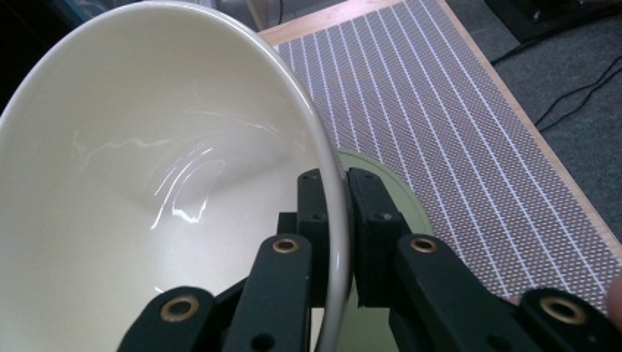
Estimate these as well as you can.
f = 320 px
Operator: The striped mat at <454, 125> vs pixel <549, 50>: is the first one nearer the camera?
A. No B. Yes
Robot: B
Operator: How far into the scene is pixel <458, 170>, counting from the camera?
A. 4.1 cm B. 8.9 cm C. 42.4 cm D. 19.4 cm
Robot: D
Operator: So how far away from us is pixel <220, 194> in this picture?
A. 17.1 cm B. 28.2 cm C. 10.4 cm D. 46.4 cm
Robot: A
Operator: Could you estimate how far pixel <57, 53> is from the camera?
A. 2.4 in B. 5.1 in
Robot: B
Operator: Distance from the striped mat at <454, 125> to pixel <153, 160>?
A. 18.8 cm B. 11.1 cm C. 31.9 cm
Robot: A
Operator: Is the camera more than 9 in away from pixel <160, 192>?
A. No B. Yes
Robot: A
